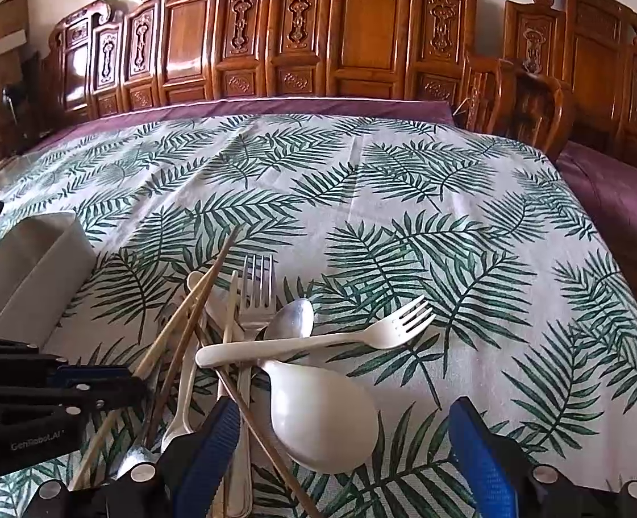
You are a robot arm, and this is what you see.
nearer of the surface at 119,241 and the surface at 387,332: surface at 387,332
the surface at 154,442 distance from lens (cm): 16.4
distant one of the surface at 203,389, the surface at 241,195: surface at 241,195
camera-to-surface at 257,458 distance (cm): 15.9
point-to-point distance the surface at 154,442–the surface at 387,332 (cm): 15.9
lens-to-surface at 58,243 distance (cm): 23.7
